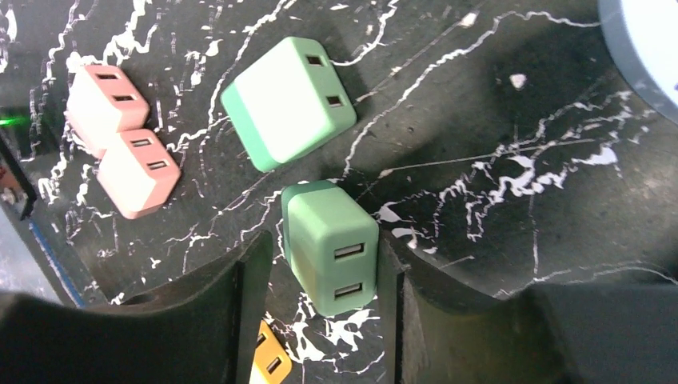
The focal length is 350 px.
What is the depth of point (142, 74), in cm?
21.5
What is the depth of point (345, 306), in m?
0.14
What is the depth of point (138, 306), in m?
0.07
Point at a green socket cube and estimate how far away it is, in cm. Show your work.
Pixel: (285, 103)
Edges: (235, 128), (337, 74)
Size in the image = √((337 - 235)² + (128 - 74)²) = 115 px
Real size ≈ 4.9 cm
Distance = focal length · real size / size in the image = 350 · 4.9 / 115 = 14.9 cm
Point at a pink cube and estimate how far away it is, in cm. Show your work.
Pixel: (140, 172)
Edges: (112, 136), (160, 205)
Size in the image = √((160 - 112)² + (205 - 136)²) = 84 px
Real size ≈ 5.2 cm
Distance = focal length · real size / size in the image = 350 · 5.2 / 84 = 21.7 cm
